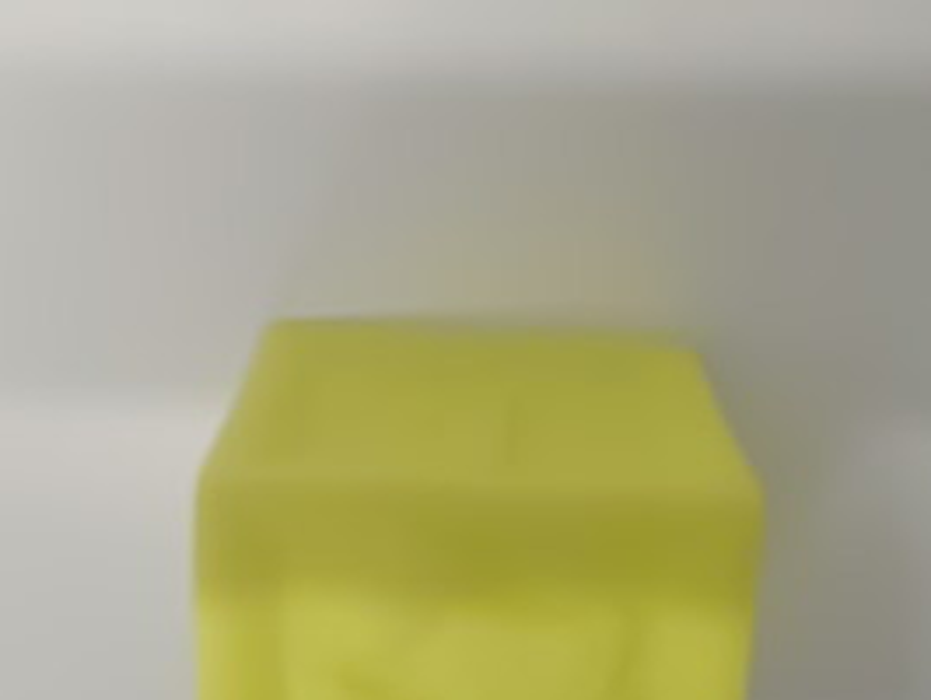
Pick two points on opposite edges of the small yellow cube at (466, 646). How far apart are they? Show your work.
Physical span ≈ 5.3 cm
Edge pixels: (202, 643), (748, 651)
Span in the image = √((748 − 202)² + (651 − 643)²) = 546 px
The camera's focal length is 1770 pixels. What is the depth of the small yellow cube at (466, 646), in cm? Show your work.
Depth = focal length × physical span / span in the image = 1770 × 5.3 / 546 = 17.2 cm
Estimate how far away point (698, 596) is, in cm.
17.1
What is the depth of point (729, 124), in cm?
21.3
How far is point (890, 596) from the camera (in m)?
0.230
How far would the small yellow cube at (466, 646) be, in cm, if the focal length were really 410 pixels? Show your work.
Depth = focal length × physical span / span in the image = 410 × 5.3 / 546 = 4.0 cm
